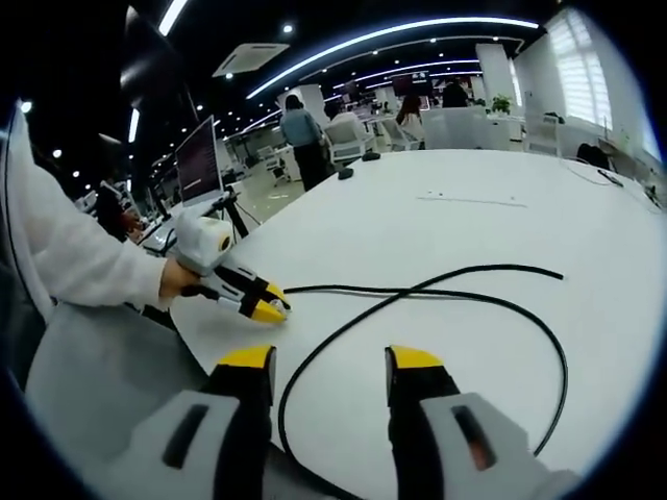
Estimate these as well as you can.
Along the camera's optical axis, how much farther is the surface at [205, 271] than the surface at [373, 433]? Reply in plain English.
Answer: Approximately 10.7 centimeters.
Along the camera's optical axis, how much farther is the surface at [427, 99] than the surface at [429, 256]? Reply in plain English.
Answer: Approximately 204.6 centimeters.
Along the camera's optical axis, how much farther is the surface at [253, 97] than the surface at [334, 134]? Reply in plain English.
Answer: Approximately 201.7 centimeters.
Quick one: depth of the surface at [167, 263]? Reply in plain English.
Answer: Around 25.4 centimeters.
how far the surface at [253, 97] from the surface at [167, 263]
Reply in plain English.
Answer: It's about 621.9 centimeters.
